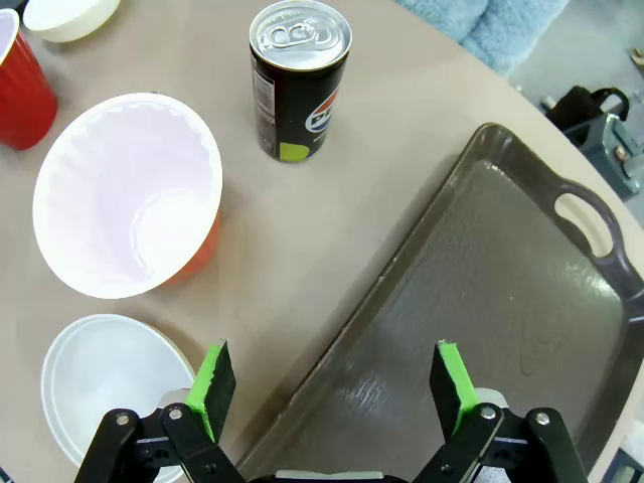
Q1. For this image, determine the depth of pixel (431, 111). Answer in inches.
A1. 11.3 inches, roughly.

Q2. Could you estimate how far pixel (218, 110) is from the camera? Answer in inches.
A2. Estimated at 10.3 inches.

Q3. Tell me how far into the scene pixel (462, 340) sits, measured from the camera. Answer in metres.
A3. About 0.256 metres.

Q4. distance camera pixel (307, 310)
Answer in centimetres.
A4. 24.9 centimetres.

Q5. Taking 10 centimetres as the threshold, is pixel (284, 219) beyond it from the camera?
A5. yep

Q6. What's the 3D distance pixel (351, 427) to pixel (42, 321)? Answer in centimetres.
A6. Close to 24.7 centimetres.

